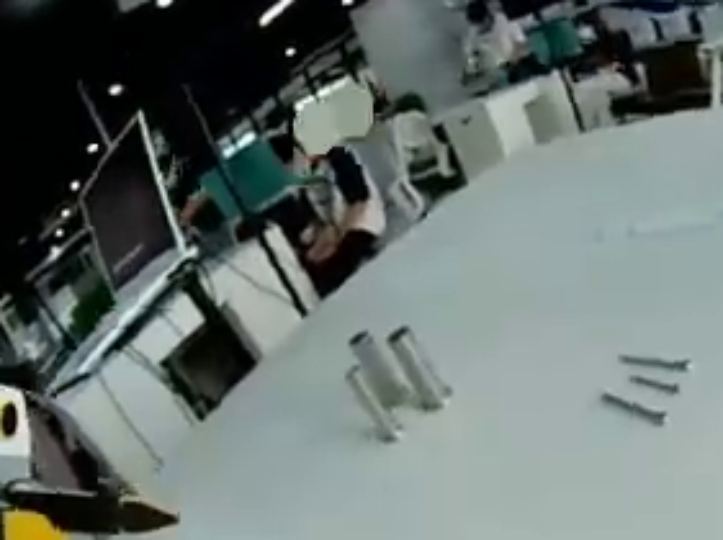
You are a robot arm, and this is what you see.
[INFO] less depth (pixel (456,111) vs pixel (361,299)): pixel (361,299)
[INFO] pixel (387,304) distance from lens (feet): 2
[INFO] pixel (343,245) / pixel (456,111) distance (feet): 5
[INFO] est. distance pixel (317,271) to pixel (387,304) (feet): 6
